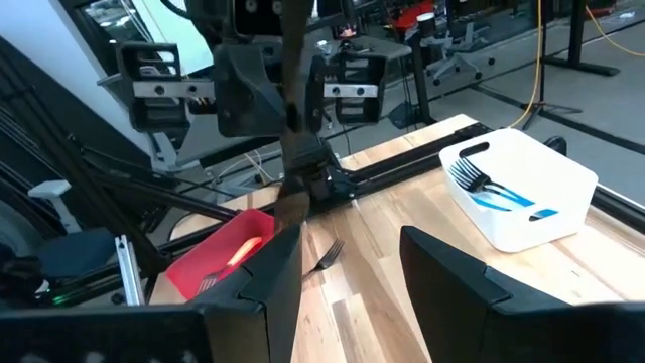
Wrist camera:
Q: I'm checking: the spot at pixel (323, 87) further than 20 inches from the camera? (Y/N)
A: N
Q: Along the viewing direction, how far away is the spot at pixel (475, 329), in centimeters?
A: About 6.4 centimeters
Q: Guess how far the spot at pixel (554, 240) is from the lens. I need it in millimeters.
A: About 442 millimeters
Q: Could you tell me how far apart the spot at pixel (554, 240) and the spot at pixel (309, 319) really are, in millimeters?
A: About 354 millimeters
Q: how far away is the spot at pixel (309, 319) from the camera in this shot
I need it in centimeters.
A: About 45.6 centimeters
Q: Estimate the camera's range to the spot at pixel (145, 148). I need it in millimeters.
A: About 3098 millimeters
